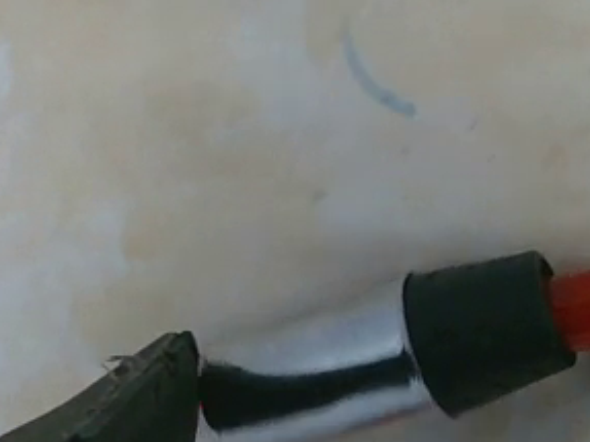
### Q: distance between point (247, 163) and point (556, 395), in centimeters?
Approx. 7.0 centimeters

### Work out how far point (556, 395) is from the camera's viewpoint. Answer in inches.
Approx. 6.0 inches

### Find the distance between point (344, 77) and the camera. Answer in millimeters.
Approx. 158 millimeters

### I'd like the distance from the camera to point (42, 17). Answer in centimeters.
Approx. 18.0 centimeters

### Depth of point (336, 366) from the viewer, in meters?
Approx. 0.145 meters

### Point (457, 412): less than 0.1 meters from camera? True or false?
False

